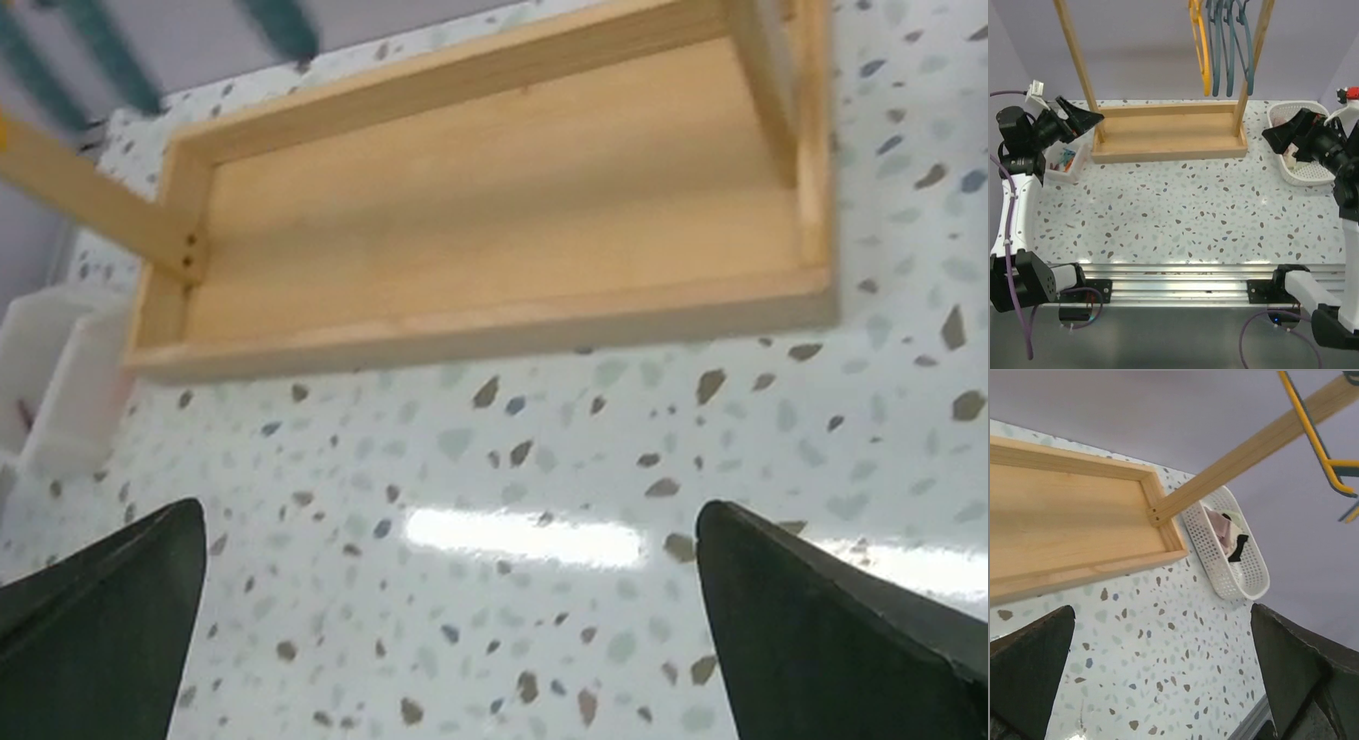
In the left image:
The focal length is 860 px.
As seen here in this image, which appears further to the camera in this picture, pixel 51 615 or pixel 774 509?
pixel 774 509

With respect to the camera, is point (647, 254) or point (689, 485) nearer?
point (689, 485)

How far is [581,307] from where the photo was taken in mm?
540

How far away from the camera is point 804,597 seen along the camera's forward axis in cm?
10.3

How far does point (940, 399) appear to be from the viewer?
479 mm

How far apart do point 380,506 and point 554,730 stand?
201 millimetres

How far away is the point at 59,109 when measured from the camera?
236mm

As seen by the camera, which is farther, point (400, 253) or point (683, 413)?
point (400, 253)

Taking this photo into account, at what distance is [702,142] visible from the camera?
59.1 cm

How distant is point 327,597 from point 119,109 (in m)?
0.637

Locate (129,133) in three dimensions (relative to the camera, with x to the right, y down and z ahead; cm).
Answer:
(-39.7, -25.7, 92.1)

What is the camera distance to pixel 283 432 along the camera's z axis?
2.246 feet

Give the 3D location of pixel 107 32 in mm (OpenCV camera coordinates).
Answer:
(-95, -83, 208)

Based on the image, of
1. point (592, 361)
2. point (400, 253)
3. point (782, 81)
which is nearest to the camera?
point (782, 81)

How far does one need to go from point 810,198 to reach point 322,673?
447 millimetres

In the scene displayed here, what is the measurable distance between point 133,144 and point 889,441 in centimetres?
79.4

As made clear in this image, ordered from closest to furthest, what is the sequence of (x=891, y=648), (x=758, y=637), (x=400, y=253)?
(x=891, y=648) < (x=758, y=637) < (x=400, y=253)

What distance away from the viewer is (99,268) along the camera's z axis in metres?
0.870

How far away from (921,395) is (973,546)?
86mm

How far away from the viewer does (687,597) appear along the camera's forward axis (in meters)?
0.504

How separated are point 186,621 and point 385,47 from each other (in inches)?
28.51

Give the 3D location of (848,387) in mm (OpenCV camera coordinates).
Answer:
(205, 11, 503)

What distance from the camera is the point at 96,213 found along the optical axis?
678mm
